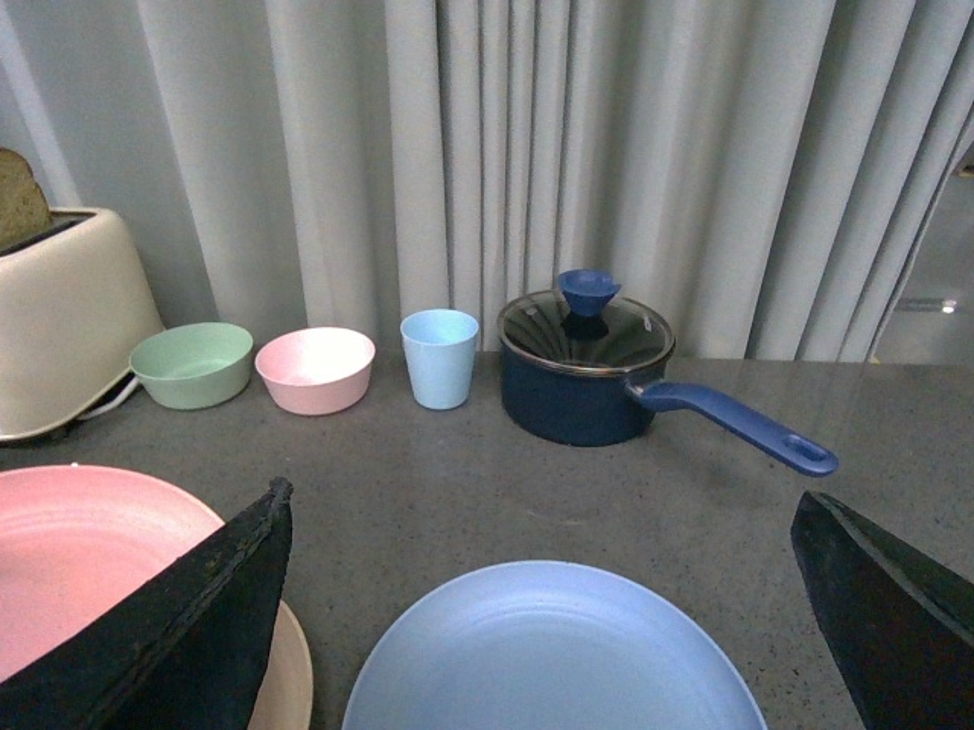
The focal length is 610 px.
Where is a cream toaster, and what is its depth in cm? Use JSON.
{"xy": [76, 297], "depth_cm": 56.0}
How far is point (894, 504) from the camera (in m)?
0.500
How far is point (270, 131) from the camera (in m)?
0.615
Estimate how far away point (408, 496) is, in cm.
49.6
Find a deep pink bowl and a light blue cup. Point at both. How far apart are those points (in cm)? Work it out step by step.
Deep pink bowl: at (315, 368), depth ≈ 65.1 cm
Light blue cup: at (448, 349), depth ≈ 56.5 cm
Gap in the image plane ≈ 14.9 cm
Depth gap = 65.1 - 56.5 = 8.6 cm
Straight-line distance = √(gap in the image plane² + depth gap²) = √(14.9² + 8.6²) = 17.2 cm
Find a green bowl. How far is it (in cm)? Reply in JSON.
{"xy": [184, 361], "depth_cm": 65.3}
